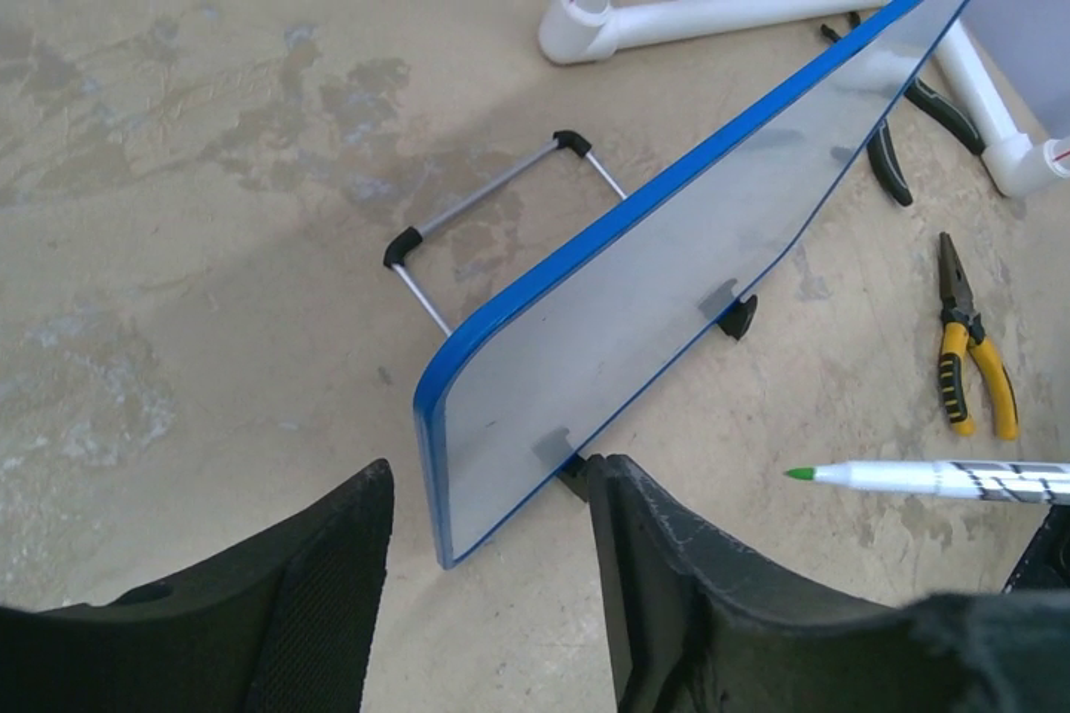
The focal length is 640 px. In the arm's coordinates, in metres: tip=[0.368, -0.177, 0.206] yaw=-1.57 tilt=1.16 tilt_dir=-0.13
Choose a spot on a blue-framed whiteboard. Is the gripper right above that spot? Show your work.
Blue-framed whiteboard: at (538, 352)
Where the gripper would land: (461, 489)
Error right in the image: about 0.009 m
Error up in the image: about 0.029 m
Image right, in the arm's axes = (cos(yaw), sin(yaw)) = (cos(-1.57), sin(-1.57)) = (0.001, -1.000)
Image up, in the arm's axes = (-sin(yaw), cos(yaw)) = (1.000, 0.001)
Move = error right * image right + error up * image up = 0.009 * (0.001, -1.000) + 0.029 * (1.000, 0.001) = (0.029, -0.009) m
Goal = tip + move = (0.368, -0.177) + (0.029, -0.009) = (0.397, -0.186) m
Distance to move = sqrt(0.029^2 + (-0.009)^2) = 0.030 m
Lined up (within 0.02 m)? 0.030 >= 0.02, so no
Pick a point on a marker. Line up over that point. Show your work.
Marker: at (1058, 483)
Where the gripper would land: (461, 489)
Error right in the image: about 0.129 m
Error up in the image: about -0.004 m
Image right, in the arm's axes = (cos(yaw), sin(yaw)) = (cos(-1.57), sin(-1.57)) = (0.001, -1.000)
Image up, in the arm's axes = (-sin(yaw), cos(yaw)) = (1.000, 0.001)
Move = error right * image right + error up * image up = 0.129 * (0.001, -1.000) + (-0.004) * (1.000, 0.001) = (-0.004, -0.129) m
Goal = tip + move = (0.368, -0.177) + (-0.004, -0.129) = (0.364, -0.306) m
Distance to move = sqrt((-0.004)^2 + (-0.129)^2) = 0.129 m
Lined up before the move (within 0.02 m)? 0.129 >= 0.02, so no
